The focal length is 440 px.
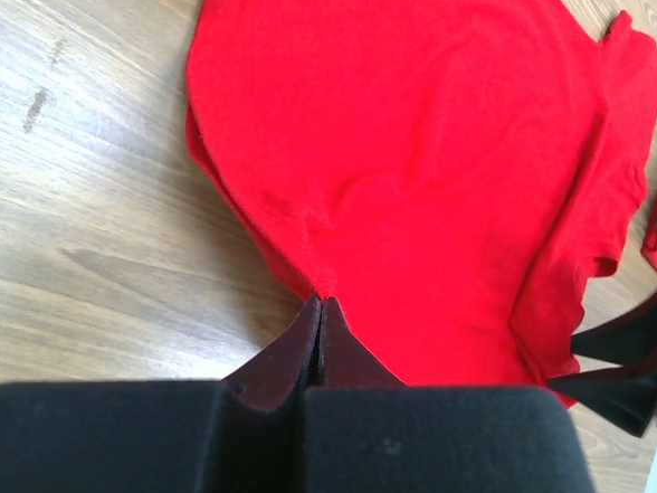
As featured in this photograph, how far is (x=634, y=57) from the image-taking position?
0.51 m

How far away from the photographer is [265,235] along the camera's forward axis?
0.895ft

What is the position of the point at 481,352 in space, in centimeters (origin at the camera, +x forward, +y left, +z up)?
(41.9, -14.8, -10.3)

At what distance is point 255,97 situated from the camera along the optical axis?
292mm

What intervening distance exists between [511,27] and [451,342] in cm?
30.2

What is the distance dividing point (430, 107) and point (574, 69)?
225 millimetres

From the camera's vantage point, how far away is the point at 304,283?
0.939 ft

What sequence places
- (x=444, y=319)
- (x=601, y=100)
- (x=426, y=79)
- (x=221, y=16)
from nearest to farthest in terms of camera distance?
(x=221, y=16), (x=426, y=79), (x=444, y=319), (x=601, y=100)

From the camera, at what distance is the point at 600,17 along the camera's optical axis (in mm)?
486

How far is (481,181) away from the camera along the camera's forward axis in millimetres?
403

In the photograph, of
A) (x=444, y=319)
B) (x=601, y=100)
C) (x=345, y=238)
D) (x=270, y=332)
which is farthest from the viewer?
(x=601, y=100)

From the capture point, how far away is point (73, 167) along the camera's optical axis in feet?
0.80

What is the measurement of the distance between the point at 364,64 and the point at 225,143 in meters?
0.13

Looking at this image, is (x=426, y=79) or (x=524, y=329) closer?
(x=426, y=79)

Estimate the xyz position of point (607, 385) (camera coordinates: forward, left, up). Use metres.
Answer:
(0.351, -0.231, -0.115)

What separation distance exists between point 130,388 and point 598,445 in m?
0.71

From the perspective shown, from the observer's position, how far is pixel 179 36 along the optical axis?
0.26 meters

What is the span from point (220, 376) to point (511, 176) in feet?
1.06

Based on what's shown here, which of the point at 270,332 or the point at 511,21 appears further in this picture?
the point at 511,21

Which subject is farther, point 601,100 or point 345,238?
point 601,100

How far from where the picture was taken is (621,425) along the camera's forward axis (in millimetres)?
360

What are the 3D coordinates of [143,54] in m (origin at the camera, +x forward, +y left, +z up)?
(0.255, 0.107, 0.111)
